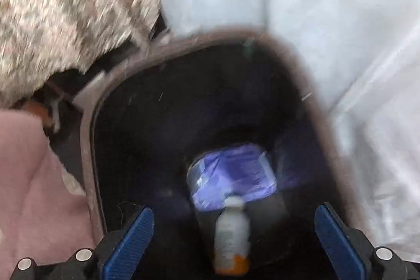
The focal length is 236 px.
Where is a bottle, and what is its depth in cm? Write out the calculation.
Pixel: (231, 241)
Endpoints: (214, 235), (249, 236)
Size in pixels = √((249 - 214)² + (236 - 235)²) = 35 px
Physical size ≈ 5.7 cm
Depth = focal length × physical size / size in pixels = 236 × 5.7 / 35 = 38.4 cm
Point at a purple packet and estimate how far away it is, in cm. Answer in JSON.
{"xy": [233, 176], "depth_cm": 42.8}
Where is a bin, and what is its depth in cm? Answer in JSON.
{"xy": [325, 132], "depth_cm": 16.9}
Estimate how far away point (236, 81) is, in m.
0.27
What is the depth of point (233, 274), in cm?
33.9
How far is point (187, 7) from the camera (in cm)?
33.2
